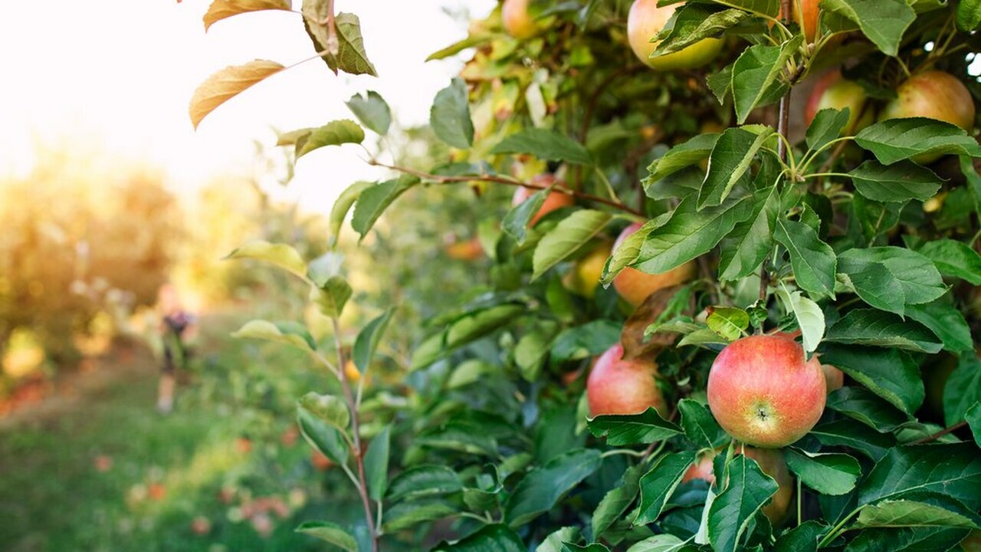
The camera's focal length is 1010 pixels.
width across the brown branch bark near column 503, row 181 - 5 millimeters
camera-to-brown branch bark near column 503, row 181 distance - 858 millimeters
measured distance the yellow leaf near column 228, row 86 to the brown branch bark near column 503, row 181 - 248 millimeters
the unripe apple near column 766, row 391 distance from lens - 639 millimeters
the unripe apple near column 766, row 391 - width - 77 millimeters
3D dist the unripe apple near column 766, row 391 to the green leaf near column 689, row 234 - 111 millimeters
